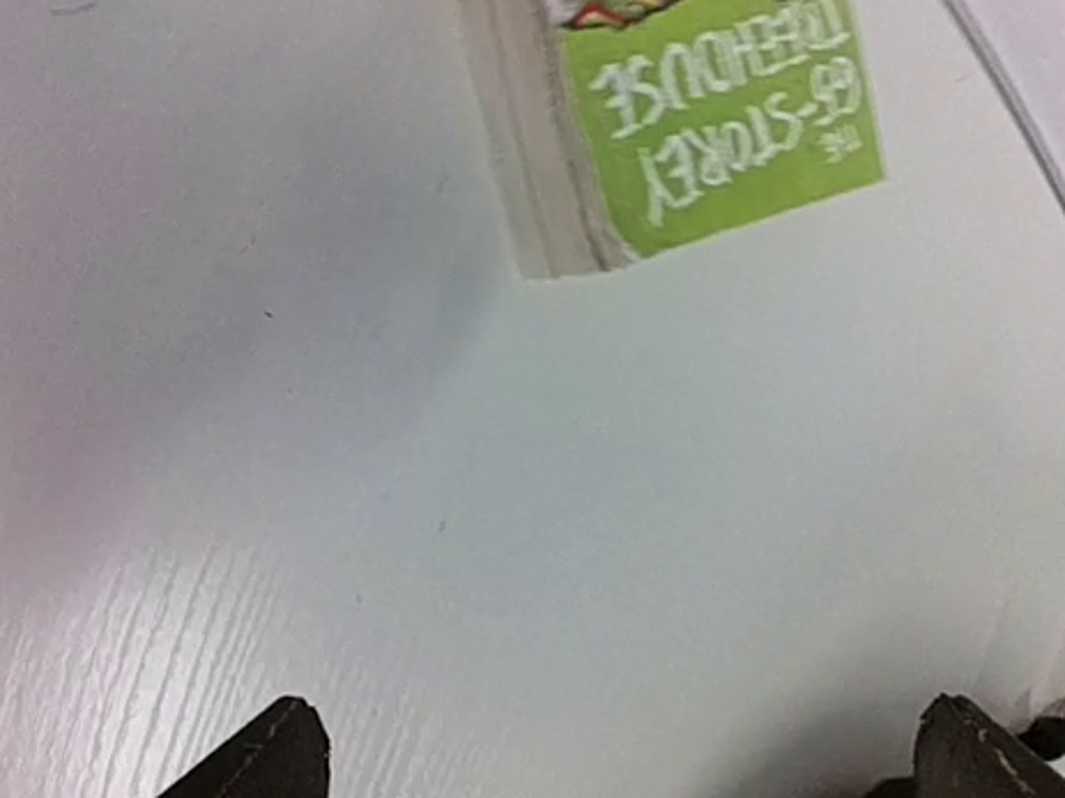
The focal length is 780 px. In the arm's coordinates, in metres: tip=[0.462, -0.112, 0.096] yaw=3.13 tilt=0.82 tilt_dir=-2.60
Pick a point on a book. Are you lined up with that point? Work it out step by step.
Book: at (668, 77)
Spot straight below the gripper: (351, 559)
Gap right in the picture ≈ 0.068 m
Gap up in the picture ≈ 0.112 m
Picture right, in the arm's axes = (cos(yaw), sin(yaw)) = (cos(3.13), sin(3.13)) = (-1.000, 0.012)
Picture up, in the arm's axes = (-sin(yaw), cos(yaw)) = (-0.012, -1.000)
Move = gap right × picture right + gap up × picture up = 0.068 × (-1.000, 0.012) + 0.112 × (-0.012, -1.000) = (-0.069, -0.111) m
Goal = tip + move = (0.462, -0.112) + (-0.069, -0.111) = (0.393, -0.223) m
Length of the move = √((-0.069)² + (-0.111)²) = 0.131 m
Lined up (within 0.02 m)? 0.131 ≥ 0.02, so no
